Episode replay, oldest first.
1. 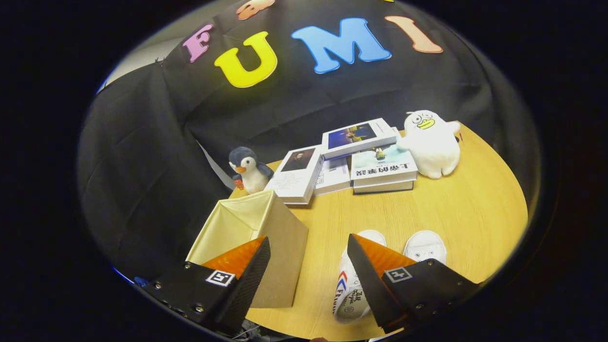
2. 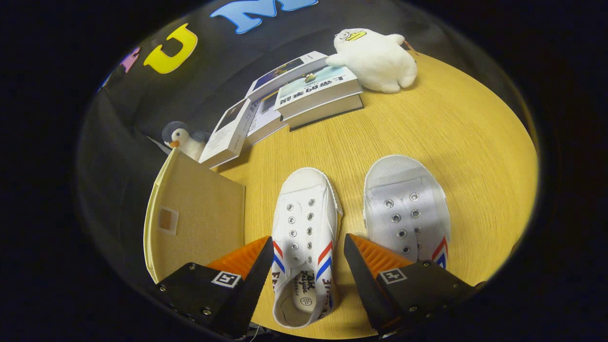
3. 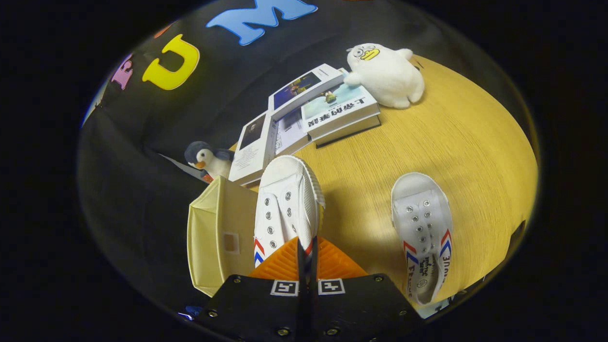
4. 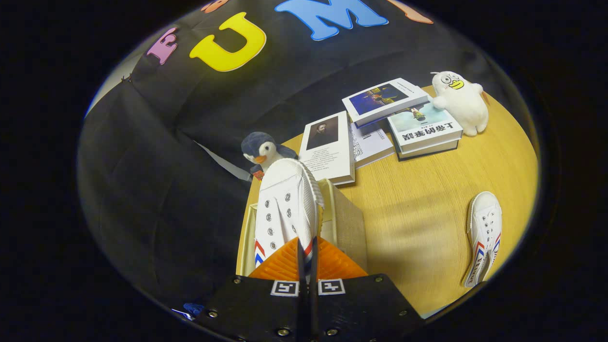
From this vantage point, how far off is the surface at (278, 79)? 57.1 cm.
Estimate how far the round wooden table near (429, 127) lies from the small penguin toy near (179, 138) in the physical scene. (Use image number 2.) 61.9 cm.
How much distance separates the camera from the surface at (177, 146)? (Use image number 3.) 77.7 cm.
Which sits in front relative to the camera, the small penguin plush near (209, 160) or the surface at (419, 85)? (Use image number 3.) The surface at (419, 85).
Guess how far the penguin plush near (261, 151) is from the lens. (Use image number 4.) 43.8 cm.
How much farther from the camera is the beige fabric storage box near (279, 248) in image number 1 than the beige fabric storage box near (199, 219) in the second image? 6.3 cm.
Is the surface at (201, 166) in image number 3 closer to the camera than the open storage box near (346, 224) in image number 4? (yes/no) No.
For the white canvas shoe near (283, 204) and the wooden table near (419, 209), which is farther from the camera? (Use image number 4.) The wooden table.
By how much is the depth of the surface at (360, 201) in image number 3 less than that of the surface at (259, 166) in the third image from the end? 6.7 cm.
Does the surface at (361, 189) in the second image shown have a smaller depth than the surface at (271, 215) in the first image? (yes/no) Yes.
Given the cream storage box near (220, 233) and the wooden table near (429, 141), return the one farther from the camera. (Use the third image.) The wooden table.
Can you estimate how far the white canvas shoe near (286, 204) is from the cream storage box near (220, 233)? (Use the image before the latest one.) 13.6 cm.
